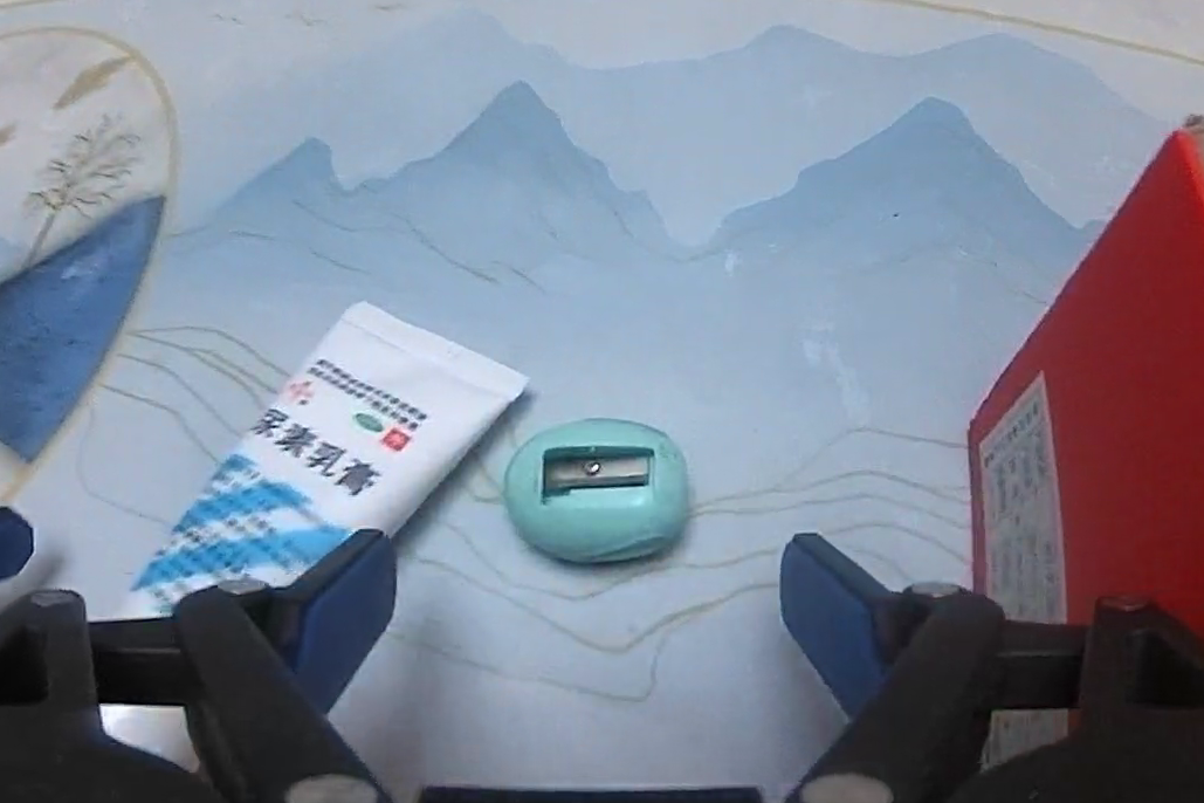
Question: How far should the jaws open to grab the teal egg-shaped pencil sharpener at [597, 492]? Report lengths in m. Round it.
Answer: It measures about 0.04m.

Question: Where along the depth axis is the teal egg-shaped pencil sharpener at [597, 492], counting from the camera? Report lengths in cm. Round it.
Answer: Estimated at 18cm.

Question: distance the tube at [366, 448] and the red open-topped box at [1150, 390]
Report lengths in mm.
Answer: I get 156mm.

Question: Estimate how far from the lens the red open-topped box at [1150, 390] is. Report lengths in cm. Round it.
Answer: That's 12cm.

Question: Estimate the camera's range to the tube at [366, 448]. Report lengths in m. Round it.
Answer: That's 0.19m.

